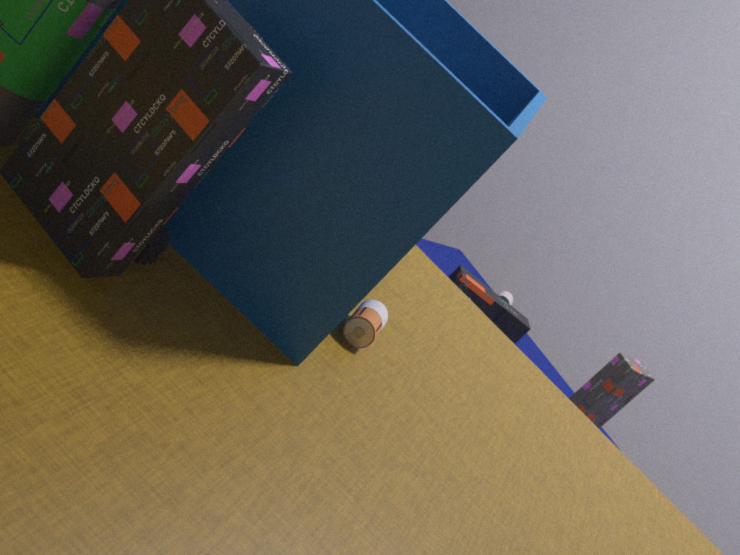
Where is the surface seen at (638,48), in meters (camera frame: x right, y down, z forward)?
(0.877, -0.747, 3.513)

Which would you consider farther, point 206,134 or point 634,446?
point 634,446

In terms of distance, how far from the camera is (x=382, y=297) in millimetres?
967

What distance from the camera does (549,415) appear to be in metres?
1.052

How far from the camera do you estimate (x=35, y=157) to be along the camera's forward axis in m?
0.649

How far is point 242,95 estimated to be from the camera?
1.955 feet

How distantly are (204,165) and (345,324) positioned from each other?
0.242 metres

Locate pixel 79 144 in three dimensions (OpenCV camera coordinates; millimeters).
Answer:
(-172, -78, 635)

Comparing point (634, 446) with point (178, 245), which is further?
point (634, 446)

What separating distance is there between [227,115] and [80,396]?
0.569 feet

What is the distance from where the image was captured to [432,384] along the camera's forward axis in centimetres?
90.1

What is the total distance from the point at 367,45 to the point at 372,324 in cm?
23.5

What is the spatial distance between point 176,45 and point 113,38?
44 mm

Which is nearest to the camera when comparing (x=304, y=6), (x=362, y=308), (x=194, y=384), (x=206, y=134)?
(x=206, y=134)

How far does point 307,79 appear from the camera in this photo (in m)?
0.700

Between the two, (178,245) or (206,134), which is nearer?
(206,134)

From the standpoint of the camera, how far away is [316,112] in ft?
2.311

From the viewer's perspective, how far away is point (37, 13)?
636mm

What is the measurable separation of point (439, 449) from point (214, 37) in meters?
0.371

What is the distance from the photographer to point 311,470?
2.176ft

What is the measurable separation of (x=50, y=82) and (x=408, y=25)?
392 millimetres

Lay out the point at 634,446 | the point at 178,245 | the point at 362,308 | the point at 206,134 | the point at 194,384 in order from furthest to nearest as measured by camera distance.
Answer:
the point at 634,446
the point at 362,308
the point at 178,245
the point at 194,384
the point at 206,134

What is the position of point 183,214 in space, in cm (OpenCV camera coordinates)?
(-12.9, -4.4, 74.3)
